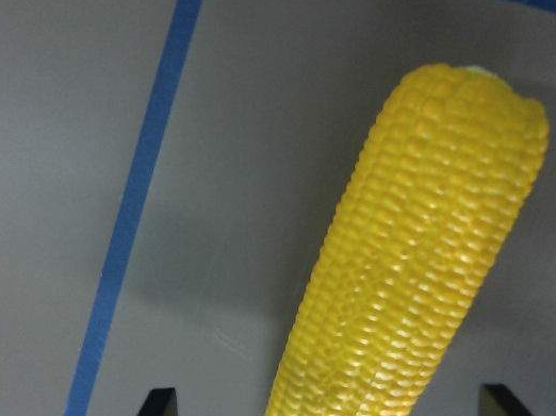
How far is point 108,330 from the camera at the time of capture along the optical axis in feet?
0.678

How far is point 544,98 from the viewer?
171 millimetres

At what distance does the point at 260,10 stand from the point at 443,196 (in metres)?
0.101

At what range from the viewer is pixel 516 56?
17.2 centimetres

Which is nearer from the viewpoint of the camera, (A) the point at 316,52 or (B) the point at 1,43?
(A) the point at 316,52

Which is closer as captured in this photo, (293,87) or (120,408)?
(293,87)

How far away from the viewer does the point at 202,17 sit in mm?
190

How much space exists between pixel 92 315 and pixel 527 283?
0.565 feet

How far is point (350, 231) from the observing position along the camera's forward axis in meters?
0.151

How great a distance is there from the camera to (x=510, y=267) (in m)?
0.177

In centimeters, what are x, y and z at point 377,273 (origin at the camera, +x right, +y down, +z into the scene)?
(2.9, 1.9, 14.3)

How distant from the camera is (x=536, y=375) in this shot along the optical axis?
178 mm

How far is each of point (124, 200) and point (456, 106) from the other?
13.2 centimetres

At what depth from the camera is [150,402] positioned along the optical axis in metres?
0.134

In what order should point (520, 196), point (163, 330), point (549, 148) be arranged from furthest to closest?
point (163, 330) > point (549, 148) > point (520, 196)

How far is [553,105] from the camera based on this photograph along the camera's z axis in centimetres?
17.1

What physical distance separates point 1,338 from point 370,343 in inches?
6.52

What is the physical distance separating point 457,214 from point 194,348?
0.119 meters

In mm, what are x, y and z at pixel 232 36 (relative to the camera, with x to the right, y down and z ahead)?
(-17, -65, 189)

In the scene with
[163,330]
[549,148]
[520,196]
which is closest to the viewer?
[520,196]

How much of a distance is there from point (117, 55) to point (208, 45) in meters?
0.037

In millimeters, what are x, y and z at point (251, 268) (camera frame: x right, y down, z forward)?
(-10, 24, 194)

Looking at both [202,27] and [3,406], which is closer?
[202,27]
